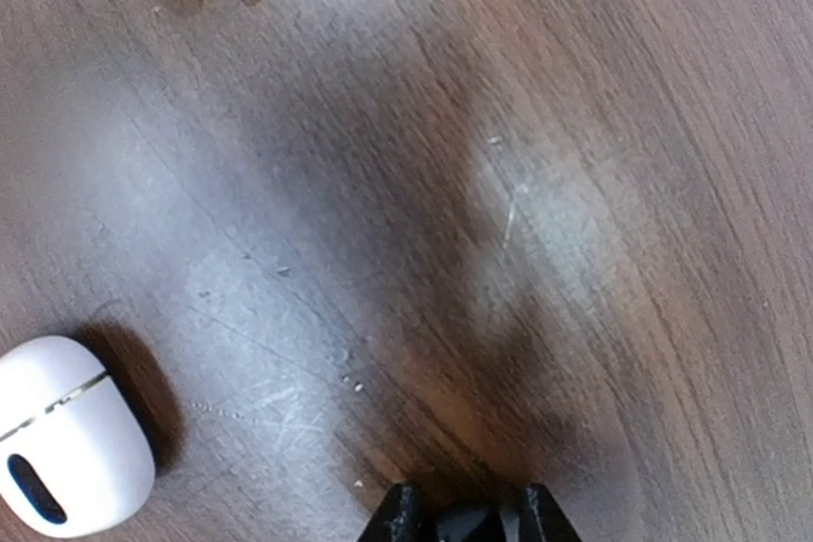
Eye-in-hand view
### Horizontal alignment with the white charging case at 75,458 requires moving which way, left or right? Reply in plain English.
Should be left.

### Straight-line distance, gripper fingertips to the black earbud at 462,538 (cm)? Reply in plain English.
About 0.7 centimeters from the black earbud at 462,538.

